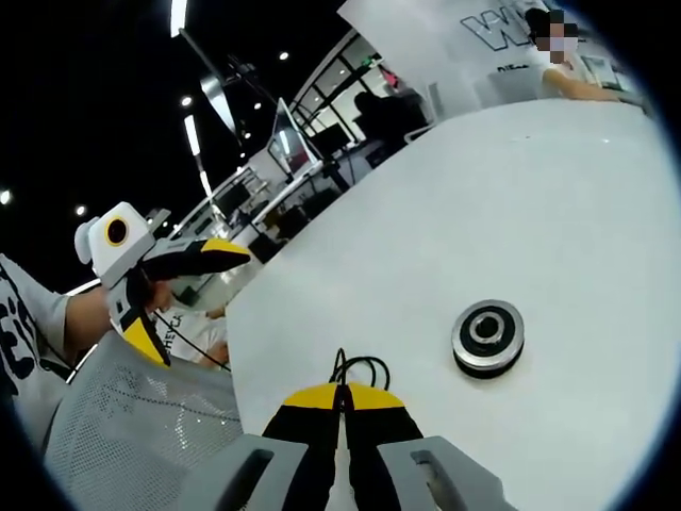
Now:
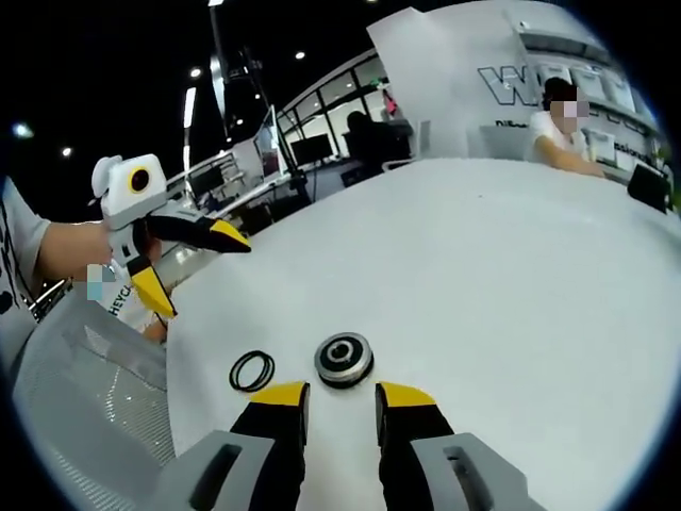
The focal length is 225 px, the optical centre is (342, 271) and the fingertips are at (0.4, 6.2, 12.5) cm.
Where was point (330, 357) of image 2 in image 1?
[474, 336]
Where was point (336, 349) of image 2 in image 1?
[480, 326]
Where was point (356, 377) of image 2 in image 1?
[506, 362]
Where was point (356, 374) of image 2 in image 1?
[508, 357]
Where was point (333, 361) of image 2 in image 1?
[478, 341]
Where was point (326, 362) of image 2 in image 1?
[468, 343]
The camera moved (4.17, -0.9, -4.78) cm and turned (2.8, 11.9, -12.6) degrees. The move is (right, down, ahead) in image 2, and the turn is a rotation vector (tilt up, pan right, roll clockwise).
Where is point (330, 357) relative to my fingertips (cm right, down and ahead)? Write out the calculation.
In image 1: (474, 336)
Lens distortion: too large to triangulate
Depth by eye ≈ 15.0 cm
Right of the camera ≈ -0.9 cm
Down from the camera ≈ 6.0 cm
From the fingertips = (right, down, depth) - fingertips = (-0.9, 6.0, 15.0) - (0.4, 6.2, 12.5) = (-1.3, -0.2, 2.5) cm
Would closing now pinch that exact spot? no
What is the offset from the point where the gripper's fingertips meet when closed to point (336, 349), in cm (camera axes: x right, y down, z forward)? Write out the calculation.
In image 1: (480, 326)
Lens distortion: too large to triangulate
Depth by eye ≈ 15.4 cm
Right of the camera ≈ -0.4 cm
Down from the camera ≈ 5.6 cm
From the fingertips = (right, down, depth) - fingertips = (-0.4, 5.6, 15.4) - (0.4, 6.2, 12.5) = (-0.8, -0.6, 2.9) cm
Would closing now pinch that exact spot? no
